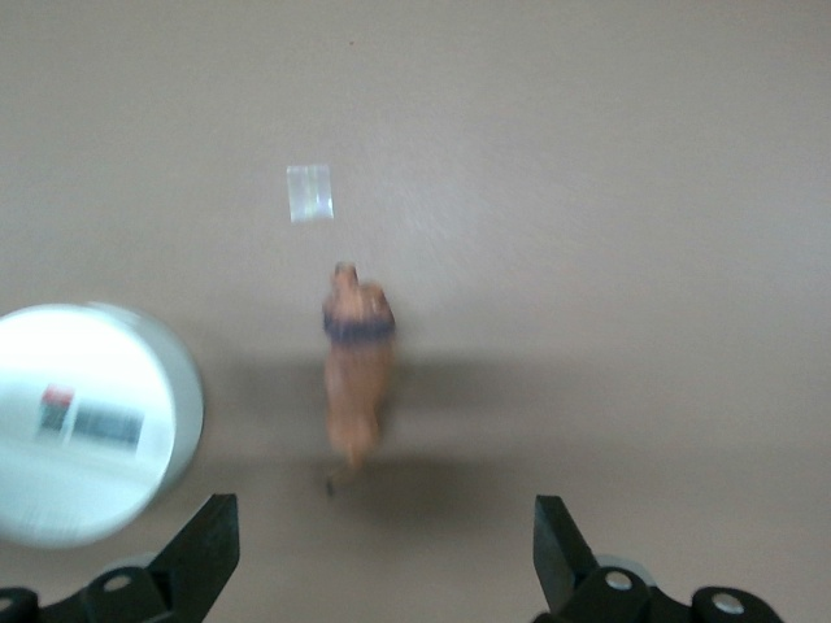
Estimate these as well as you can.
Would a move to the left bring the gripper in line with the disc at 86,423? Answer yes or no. Yes
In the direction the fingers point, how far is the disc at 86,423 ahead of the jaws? 9.5 cm
